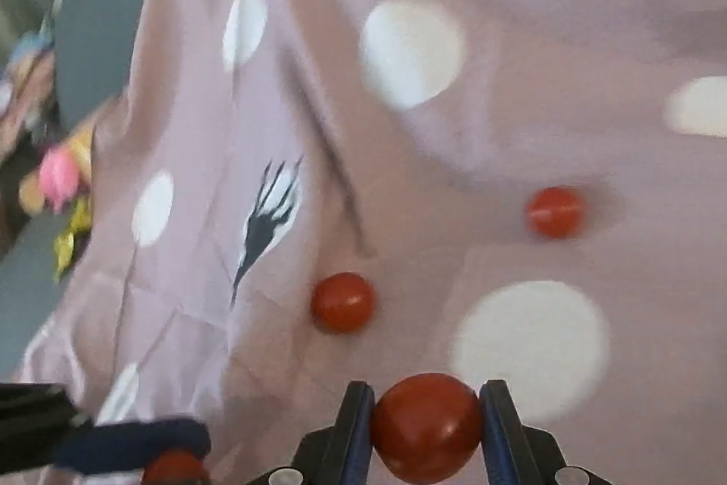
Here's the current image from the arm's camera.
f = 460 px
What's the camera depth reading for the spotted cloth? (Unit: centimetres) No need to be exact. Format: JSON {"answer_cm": 18}
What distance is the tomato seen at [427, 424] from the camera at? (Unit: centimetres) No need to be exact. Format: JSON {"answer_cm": 11}
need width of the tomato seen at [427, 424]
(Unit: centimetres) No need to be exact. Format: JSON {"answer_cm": 3}
